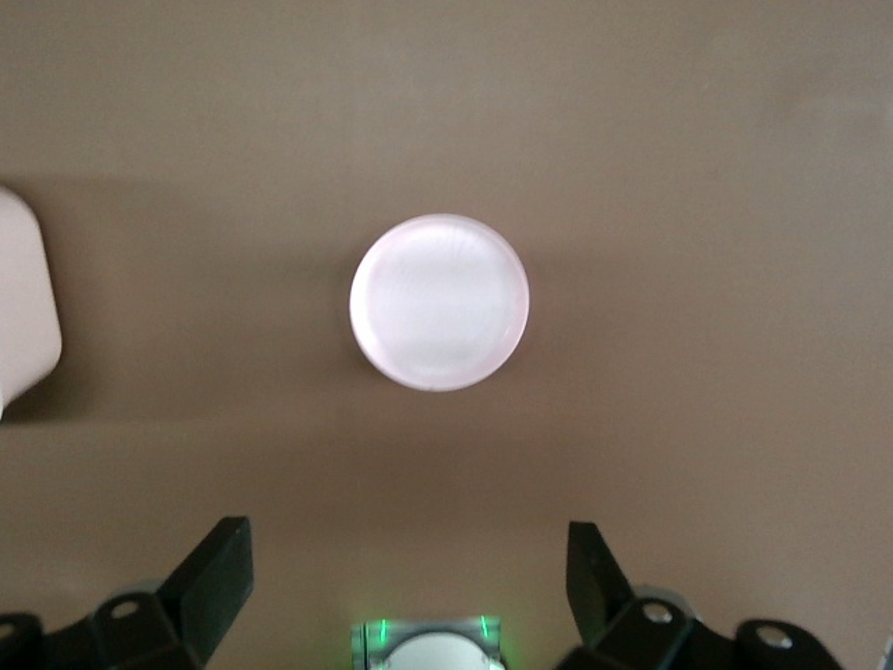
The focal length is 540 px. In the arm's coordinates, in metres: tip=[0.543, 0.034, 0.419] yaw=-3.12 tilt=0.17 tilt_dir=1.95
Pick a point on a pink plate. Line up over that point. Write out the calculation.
Pink plate: at (438, 300)
Spot straight below the gripper: (411, 285)
Error right in the picture ≈ 0.029 m
Error up in the picture ≈ -0.017 m
Picture right, in the arm's axes = (cos(yaw), sin(yaw)) = (cos(-3.12), sin(-3.12)) = (-1.000, -0.022)
Picture up, in the arm's axes = (-sin(yaw), cos(yaw)) = (0.022, -1.000)
Move = error right × picture right + error up × picture up = 0.029 × (-1.000, -0.022) + (-0.017) × (0.022, -1.000) = (-0.029, 0.016) m
Target = tip + move = (0.543, 0.034) + (-0.029, 0.016) = (0.514, 0.050) m
Distance to move = √((-0.029)² + 0.016²) = 0.033 m
Lined up to begin with (within 0.02 m)? 0.033 ≥ 0.02, so no
